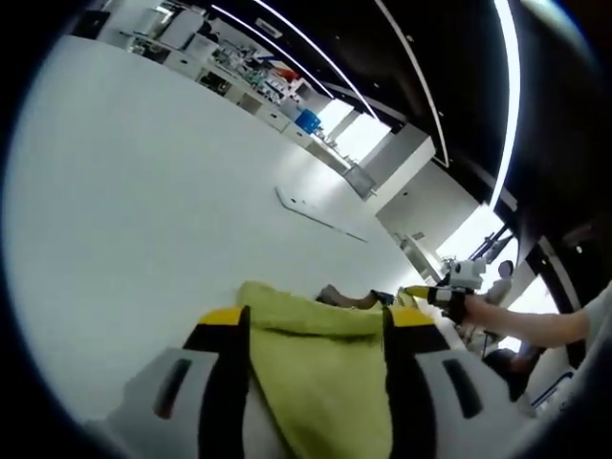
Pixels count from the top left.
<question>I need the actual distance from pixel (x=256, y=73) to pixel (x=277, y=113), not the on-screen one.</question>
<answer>3.952m</answer>
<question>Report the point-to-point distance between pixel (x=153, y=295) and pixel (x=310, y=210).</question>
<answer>0.305m</answer>
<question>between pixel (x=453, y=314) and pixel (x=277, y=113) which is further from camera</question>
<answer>Pixel (x=277, y=113)</answer>
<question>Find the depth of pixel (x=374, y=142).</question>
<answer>5.273m</answer>
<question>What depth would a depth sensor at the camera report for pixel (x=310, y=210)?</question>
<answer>0.369m</answer>
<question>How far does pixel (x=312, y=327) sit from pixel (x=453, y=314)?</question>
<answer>0.350m</answer>
